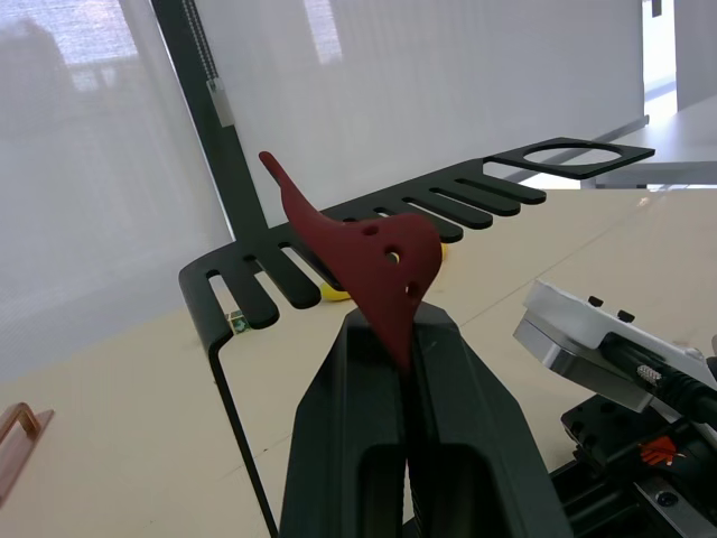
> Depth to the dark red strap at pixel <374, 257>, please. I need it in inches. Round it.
3 in.
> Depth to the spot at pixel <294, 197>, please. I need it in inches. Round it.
3 in.
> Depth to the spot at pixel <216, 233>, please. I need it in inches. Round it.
32 in.
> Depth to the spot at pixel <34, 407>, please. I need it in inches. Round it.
20 in.
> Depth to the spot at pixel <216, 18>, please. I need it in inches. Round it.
29 in.
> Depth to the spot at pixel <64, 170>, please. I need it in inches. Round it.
27 in.
